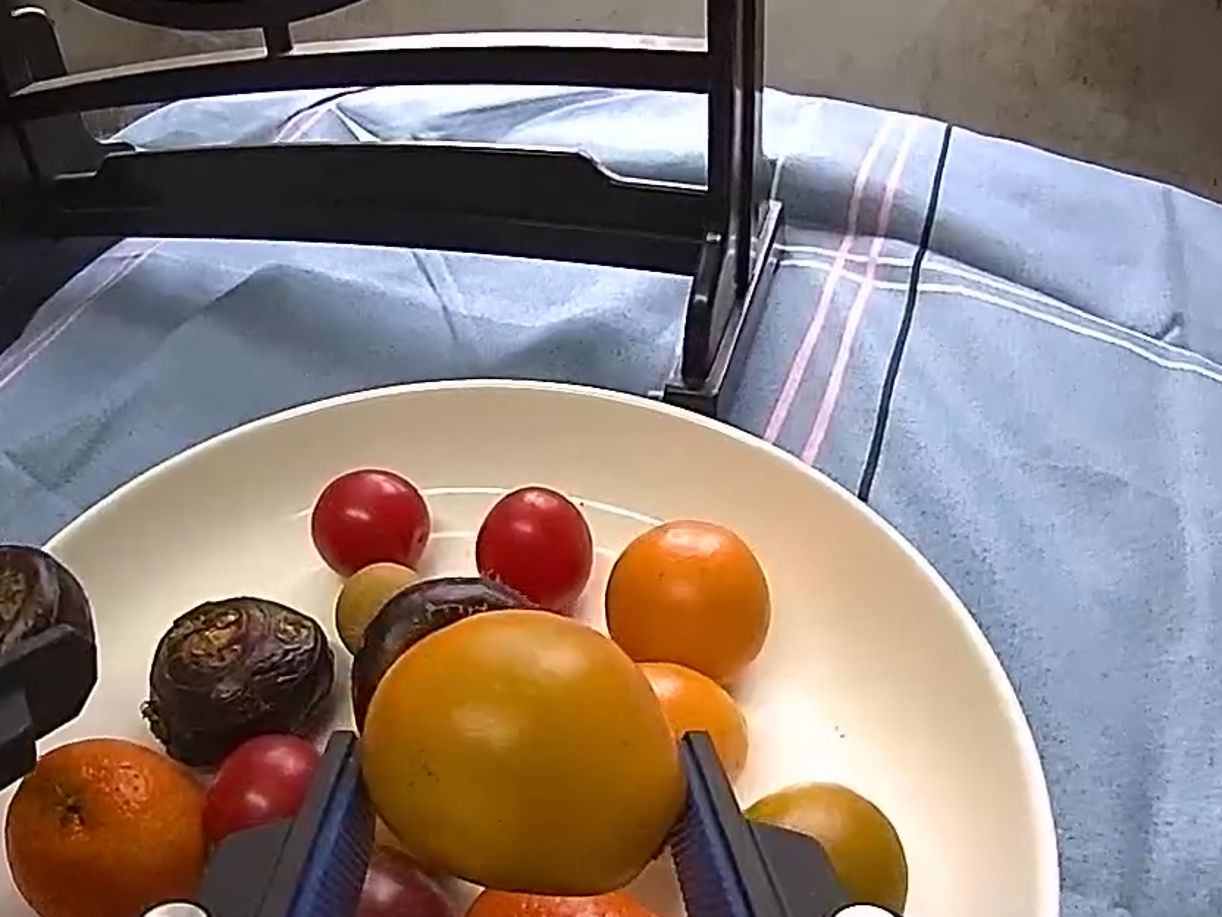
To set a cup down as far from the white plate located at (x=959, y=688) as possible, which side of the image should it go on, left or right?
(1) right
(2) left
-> (2)
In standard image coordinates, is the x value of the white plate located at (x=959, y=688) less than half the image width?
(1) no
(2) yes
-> (1)
